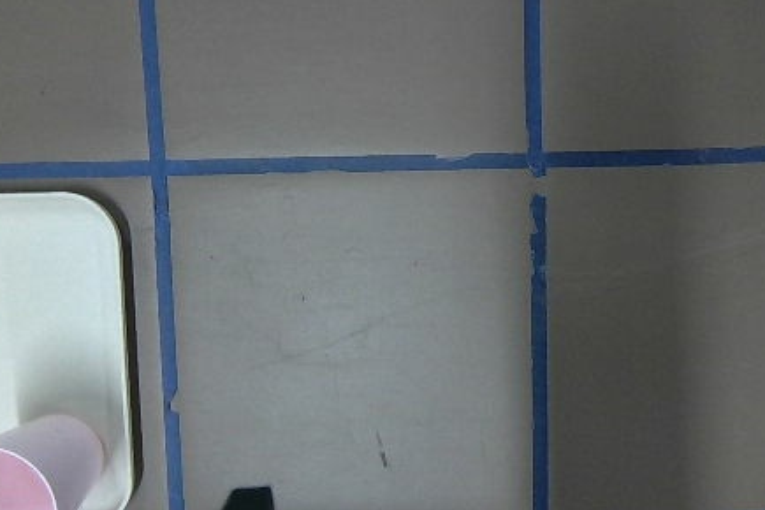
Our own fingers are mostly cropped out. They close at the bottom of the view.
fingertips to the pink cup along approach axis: 0.296 m
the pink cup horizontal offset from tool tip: 0.280 m to the left
